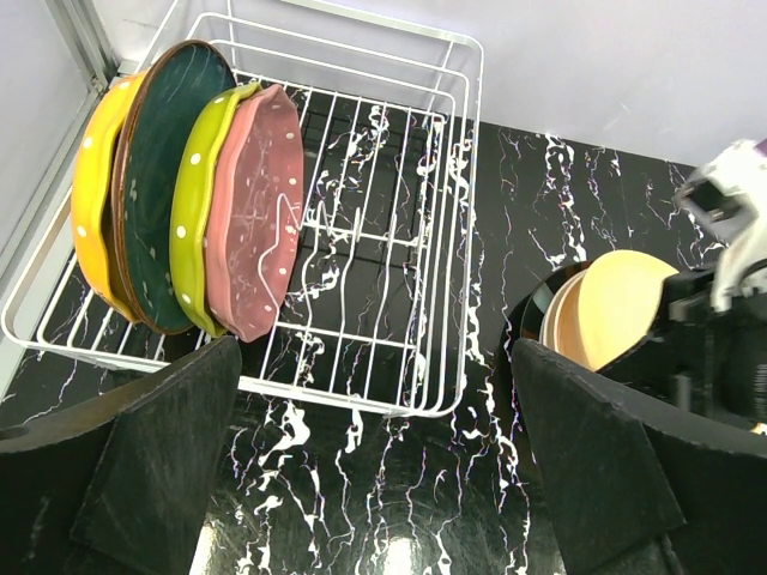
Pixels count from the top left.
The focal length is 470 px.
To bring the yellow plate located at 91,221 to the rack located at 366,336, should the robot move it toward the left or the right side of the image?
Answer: right
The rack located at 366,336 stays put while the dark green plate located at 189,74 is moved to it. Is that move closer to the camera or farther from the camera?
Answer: farther
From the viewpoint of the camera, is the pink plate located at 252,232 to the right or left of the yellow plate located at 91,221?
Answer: right
